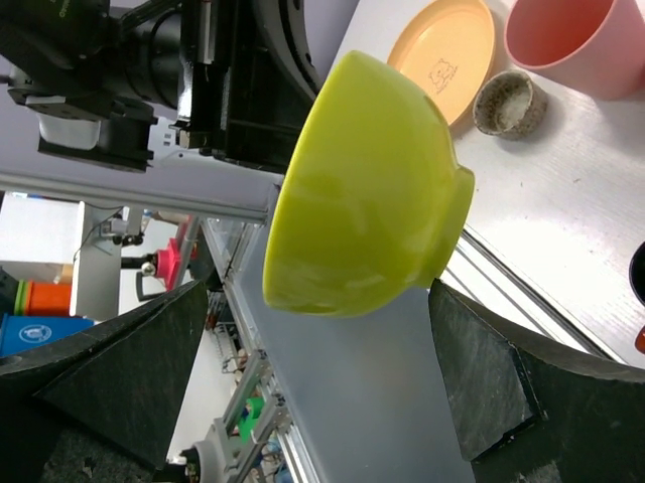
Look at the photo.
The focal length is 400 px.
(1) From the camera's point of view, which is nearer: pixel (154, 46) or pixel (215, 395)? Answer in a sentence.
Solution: The nearer one is pixel (154, 46).
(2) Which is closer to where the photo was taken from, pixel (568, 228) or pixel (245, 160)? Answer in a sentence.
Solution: Pixel (245, 160) is closer to the camera.
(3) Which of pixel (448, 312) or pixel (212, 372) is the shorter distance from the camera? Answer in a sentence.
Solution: Pixel (448, 312) is nearer.
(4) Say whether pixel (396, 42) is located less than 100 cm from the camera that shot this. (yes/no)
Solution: yes
